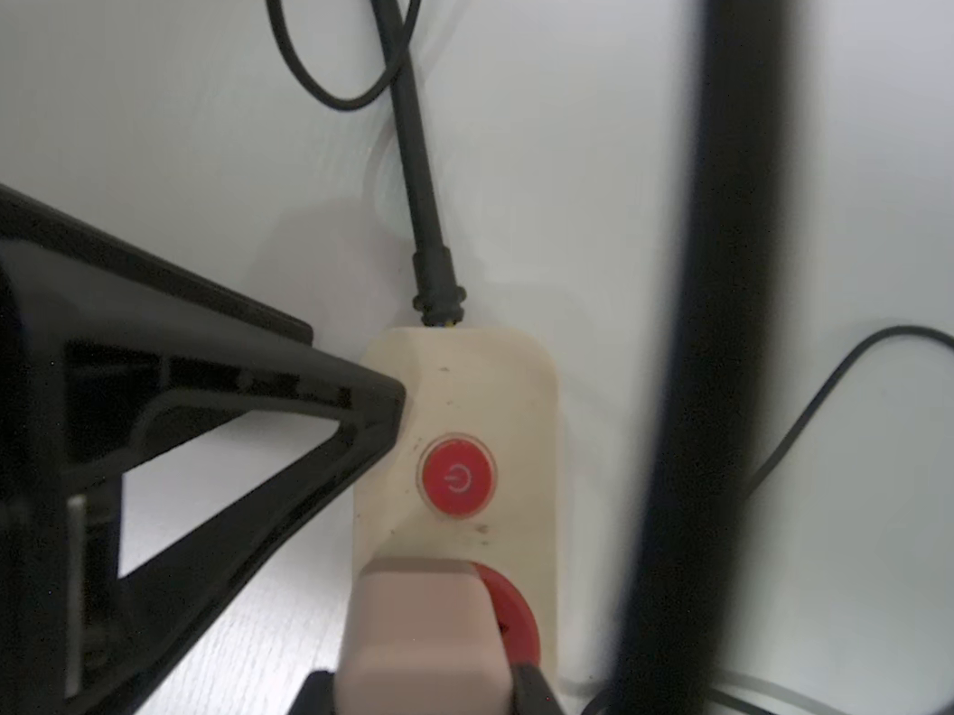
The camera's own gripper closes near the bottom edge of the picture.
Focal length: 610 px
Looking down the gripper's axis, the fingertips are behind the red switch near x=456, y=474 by 48 mm.
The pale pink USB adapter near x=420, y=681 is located 20 mm from the end effector's fingertips.
